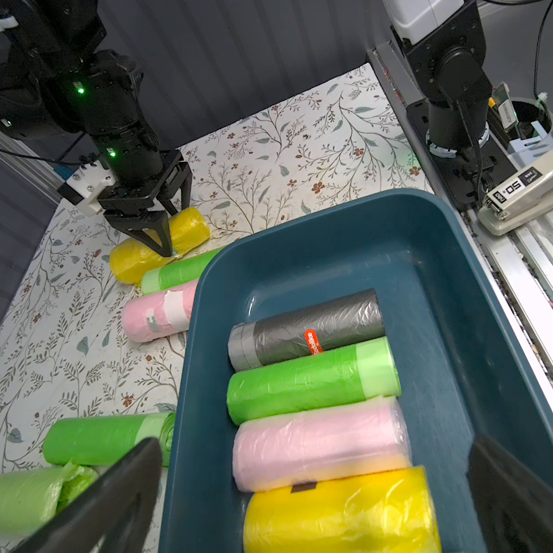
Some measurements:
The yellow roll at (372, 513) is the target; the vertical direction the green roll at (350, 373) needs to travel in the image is down.
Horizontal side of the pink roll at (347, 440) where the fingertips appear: left
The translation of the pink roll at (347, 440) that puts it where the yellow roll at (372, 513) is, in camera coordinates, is 1.3 cm right, 3.2 cm down and 2.1 cm back.
